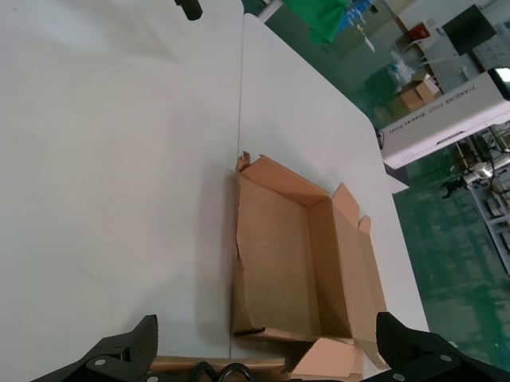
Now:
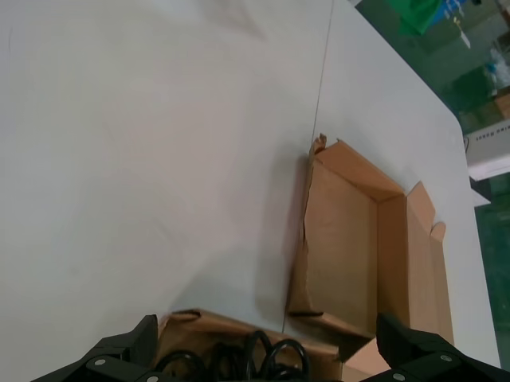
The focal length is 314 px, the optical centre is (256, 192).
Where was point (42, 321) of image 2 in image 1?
out of view
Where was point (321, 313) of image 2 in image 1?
[263, 328]
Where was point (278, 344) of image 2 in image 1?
[223, 371]
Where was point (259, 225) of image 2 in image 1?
[193, 251]
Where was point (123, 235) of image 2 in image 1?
[40, 290]
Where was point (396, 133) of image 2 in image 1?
[316, 139]
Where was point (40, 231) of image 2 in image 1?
out of view
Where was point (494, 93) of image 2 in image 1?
[399, 89]
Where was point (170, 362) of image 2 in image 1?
out of view
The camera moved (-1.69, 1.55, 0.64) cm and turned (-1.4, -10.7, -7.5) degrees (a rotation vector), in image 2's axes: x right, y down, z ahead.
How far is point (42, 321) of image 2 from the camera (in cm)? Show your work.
Same point in image 1: out of view, so can't triangulate
Depth by eye ≈ 23.6 cm
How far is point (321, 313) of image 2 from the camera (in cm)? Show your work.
Same point in image 1: (263, 328)
Lens distortion: small
Corrected for the turn = (263, 328) rotated by (1.4, 10.7, 7.5) degrees = (304, 325)
Disparity in x = 304 − 321 = -17 px
Pixels from centre = 304 − 256 = 48 px
Depth = (focal length × move right − pixels from centre × move ahead) ÷ disparity = (314 × (-1.69) − 48 × 0.64) ÷ (-17) = (-530.66 − 30.72) ÷ (-17) = -561.38 ÷ (-17) = 33.0 cm
